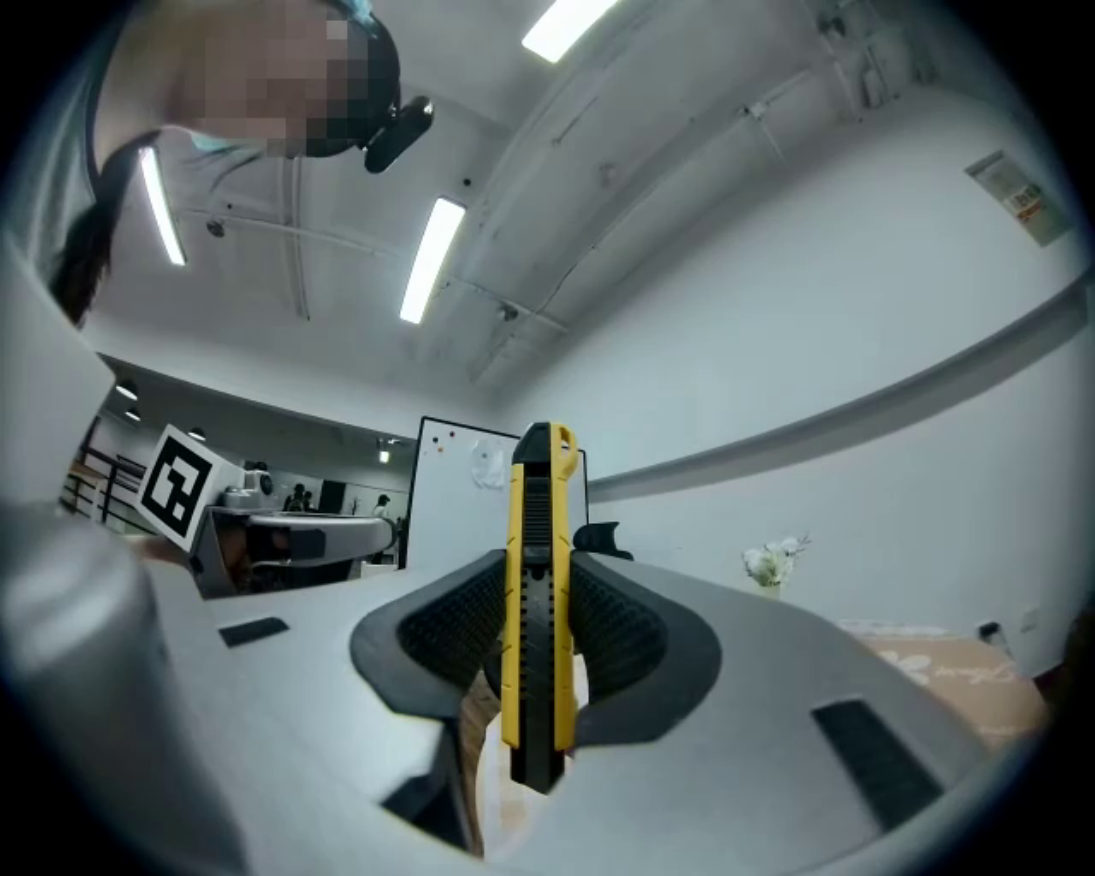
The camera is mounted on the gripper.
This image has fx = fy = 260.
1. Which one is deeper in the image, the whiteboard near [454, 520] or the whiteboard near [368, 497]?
The whiteboard near [368, 497].
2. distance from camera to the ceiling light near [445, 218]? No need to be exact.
About 1303 mm.
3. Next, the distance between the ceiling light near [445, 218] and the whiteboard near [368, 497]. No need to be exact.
About 5139 mm.
